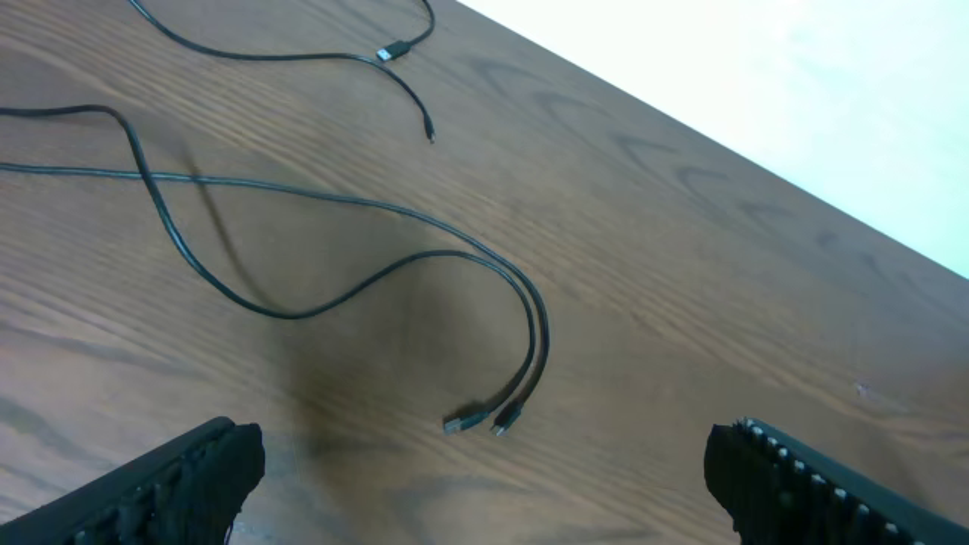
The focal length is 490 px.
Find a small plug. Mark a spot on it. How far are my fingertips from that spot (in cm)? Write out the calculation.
Where the fingertips would meet: pixel (483, 446), depth ≈ 9.5 cm
Small plug: pixel (470, 415), depth ≈ 38.1 cm
Ahead = object depth - fingertip depth = 38.1 - 9.5 = 28.6 cm
Right of the fingertips ≈ -1.3 cm
Down from the fingertips ≈ 7.7 cm
Total distance = √(ahead² + right² + down²) = √(28.6² + (-1.3)² + 7.7²) = 29.6 cm
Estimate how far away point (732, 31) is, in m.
0.575
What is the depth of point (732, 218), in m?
0.628
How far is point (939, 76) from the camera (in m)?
0.565
